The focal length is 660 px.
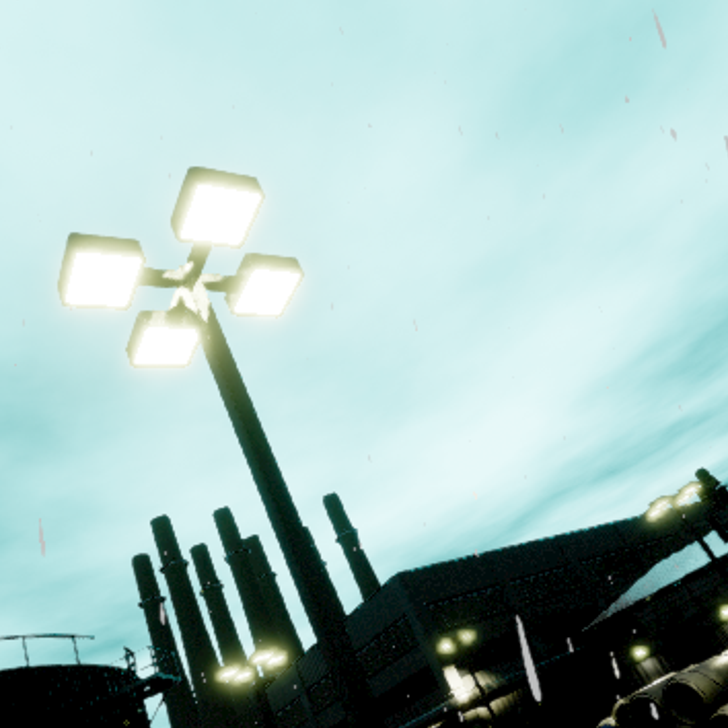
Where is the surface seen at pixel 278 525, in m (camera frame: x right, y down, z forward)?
(-0.72, 1.35, 5.23)

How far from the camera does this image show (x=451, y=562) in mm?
43508

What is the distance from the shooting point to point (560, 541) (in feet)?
165

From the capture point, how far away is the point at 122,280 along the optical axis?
20.6 ft

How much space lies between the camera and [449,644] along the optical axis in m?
37.1

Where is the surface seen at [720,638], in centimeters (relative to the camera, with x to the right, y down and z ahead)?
(1880, 1479, 3482)

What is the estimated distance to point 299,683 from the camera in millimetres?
48982

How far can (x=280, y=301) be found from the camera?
7499mm

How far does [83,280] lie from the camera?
607cm

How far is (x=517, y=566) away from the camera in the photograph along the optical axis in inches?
1825

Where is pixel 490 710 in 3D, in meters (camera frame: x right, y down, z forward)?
(6.82, 19.12, 34.64)

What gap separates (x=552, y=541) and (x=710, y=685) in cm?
2111

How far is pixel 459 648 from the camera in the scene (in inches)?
1437
